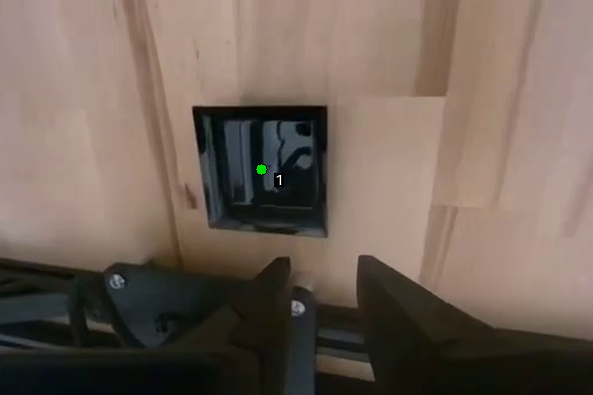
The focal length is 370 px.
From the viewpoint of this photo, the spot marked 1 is 17.2 cm away.
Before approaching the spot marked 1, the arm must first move 2.4 cm to the left and 1.2 cm up.
